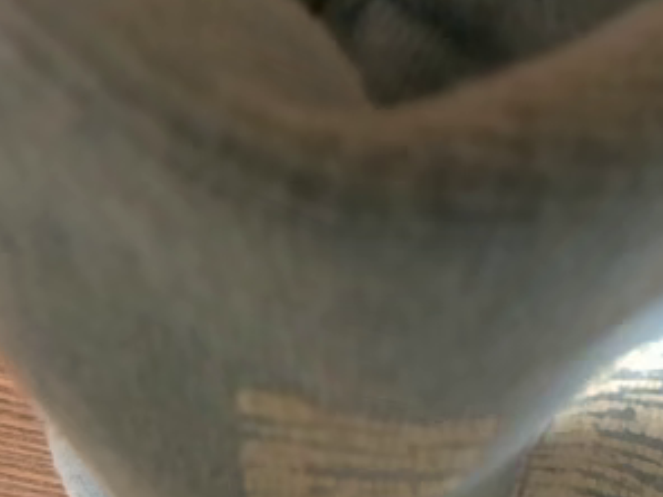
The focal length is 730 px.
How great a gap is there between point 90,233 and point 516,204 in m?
0.043

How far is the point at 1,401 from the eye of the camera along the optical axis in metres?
0.110

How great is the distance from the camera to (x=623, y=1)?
0.063 m

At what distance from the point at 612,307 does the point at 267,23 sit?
43mm

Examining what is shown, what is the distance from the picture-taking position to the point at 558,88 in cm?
6.5

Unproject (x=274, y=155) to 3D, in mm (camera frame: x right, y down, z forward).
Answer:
(-5, -9, 72)

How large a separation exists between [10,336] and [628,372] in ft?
0.237

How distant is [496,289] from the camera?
0.070 m

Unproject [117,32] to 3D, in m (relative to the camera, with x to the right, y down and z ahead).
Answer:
(-0.018, -0.019, 0.072)

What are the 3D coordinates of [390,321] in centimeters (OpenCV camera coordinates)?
(0.6, 0.7, 7.3)

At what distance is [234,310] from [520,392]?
31mm

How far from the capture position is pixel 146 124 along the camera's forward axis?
0.241 ft

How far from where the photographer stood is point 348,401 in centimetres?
7.8

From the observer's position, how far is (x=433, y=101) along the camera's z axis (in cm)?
7.1

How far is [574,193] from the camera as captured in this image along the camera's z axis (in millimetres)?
65

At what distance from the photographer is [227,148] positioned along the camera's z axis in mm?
72

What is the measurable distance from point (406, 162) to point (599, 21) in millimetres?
22
